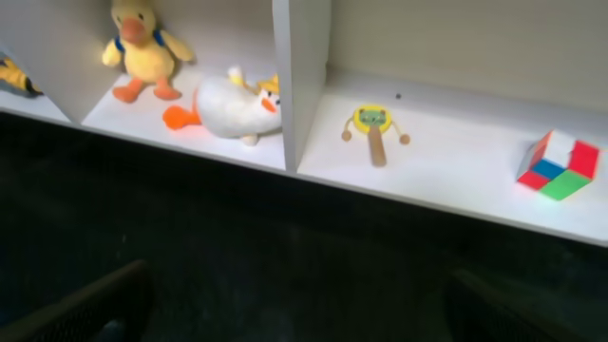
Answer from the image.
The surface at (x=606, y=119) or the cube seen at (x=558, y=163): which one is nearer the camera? cube seen at (x=558, y=163)
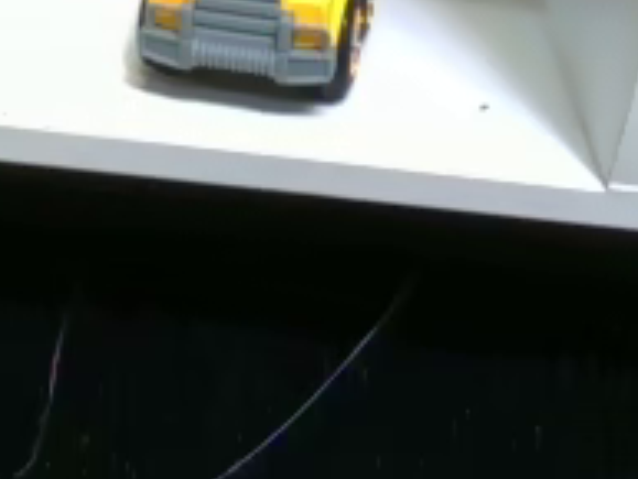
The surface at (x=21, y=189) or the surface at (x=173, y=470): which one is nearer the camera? surface at (x=173, y=470)
